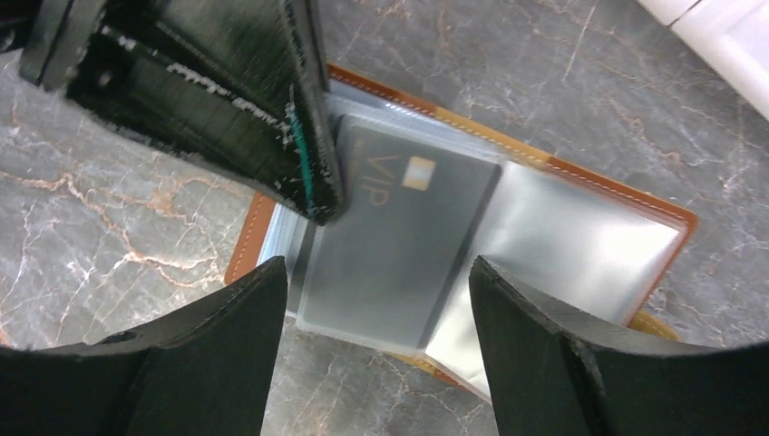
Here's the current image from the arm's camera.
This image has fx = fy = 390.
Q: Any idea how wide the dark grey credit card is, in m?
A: 0.051
